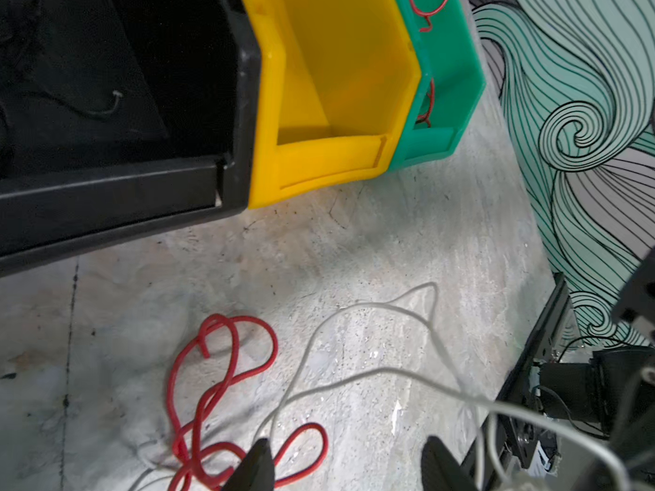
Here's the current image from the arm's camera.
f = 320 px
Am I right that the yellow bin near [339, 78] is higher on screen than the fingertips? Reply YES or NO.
YES.
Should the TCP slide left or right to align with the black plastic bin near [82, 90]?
That's left.
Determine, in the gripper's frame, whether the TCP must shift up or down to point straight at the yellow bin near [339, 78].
You'd move up.
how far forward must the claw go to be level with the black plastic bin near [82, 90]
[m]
It's 0.099 meters.
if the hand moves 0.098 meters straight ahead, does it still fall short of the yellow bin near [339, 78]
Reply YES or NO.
YES
